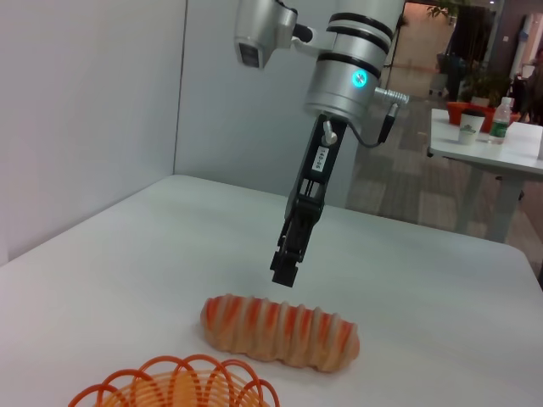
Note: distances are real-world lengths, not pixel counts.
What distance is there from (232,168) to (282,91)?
0.157m

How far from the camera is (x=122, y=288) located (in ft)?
1.719

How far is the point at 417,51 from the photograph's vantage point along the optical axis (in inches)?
192.21

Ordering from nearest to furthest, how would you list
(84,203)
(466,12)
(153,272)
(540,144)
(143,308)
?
1. (143,308)
2. (153,272)
3. (84,203)
4. (540,144)
5. (466,12)

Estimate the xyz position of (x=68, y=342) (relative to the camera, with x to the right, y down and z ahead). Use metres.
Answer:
(-0.165, 0.114, 0.435)

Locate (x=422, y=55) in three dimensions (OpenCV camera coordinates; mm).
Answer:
(1475, -1420, 4894)

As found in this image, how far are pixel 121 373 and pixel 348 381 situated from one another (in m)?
0.190

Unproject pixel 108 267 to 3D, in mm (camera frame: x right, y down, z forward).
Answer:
(-170, 66, 561)

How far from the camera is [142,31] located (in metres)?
0.695

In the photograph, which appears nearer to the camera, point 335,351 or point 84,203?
point 335,351

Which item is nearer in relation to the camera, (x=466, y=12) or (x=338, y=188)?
(x=338, y=188)

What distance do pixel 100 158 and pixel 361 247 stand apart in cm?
36.3

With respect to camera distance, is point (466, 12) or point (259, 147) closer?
point (259, 147)

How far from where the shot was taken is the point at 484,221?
2.624 m

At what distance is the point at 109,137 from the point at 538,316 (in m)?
0.557

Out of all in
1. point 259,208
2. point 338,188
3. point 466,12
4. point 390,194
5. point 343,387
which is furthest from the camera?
point 466,12

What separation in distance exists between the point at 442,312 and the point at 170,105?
1.671ft

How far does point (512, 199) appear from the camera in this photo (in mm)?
1617

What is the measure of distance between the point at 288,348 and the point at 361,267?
0.770 feet

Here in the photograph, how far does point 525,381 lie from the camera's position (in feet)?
1.522

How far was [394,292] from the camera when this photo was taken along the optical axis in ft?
1.927

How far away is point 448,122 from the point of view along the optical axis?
6.983 ft

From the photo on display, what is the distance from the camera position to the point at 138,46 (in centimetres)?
69.2
